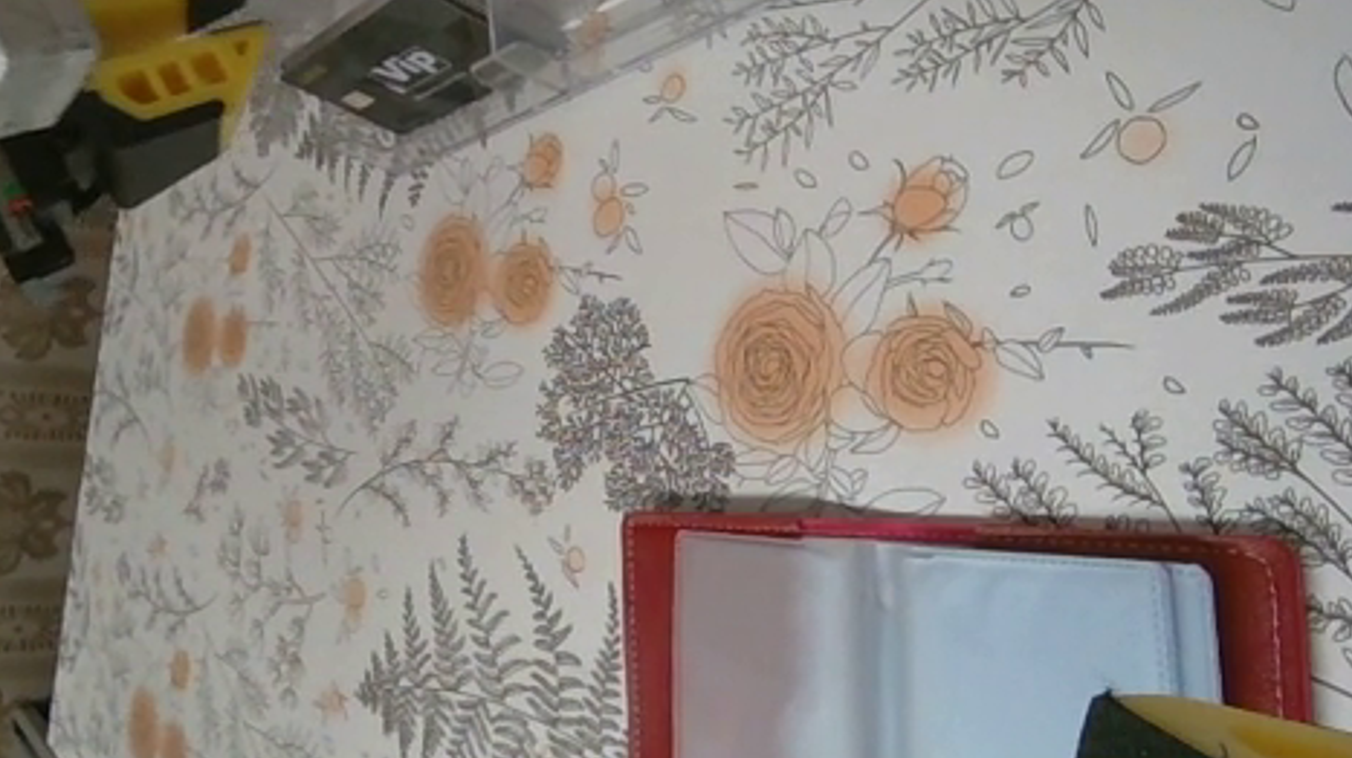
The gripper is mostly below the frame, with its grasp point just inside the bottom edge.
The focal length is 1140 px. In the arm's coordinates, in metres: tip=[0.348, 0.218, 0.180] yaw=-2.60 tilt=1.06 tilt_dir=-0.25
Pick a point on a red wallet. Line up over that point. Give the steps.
Red wallet: at (1257, 574)
Where the gripper would land: (1261, 656)
Offset right in the picture ≈ 0.001 m
Offset up in the picture ≈ 0.015 m
Picture right, in the arm's axes = (cos(yaw), sin(yaw)) = (cos(-2.60), sin(-2.60)) = (-0.857, -0.516)
Picture up, in the arm's axes = (-sin(yaw), cos(yaw)) = (0.516, -0.857)
Move = offset right · picture right + offset up · picture up = 0.001 · (-0.857, -0.516) + 0.015 · (0.516, -0.857) = (0.007, -0.013) m
New position = tip + move = (0.348, 0.218) + (0.007, -0.013) = (0.355, 0.205) m
Length of the move = √(0.007² + (-0.013)²) = 0.015 m
Lined up to begin with (within 0.02 m)? 0.015 < 0.02, so yes
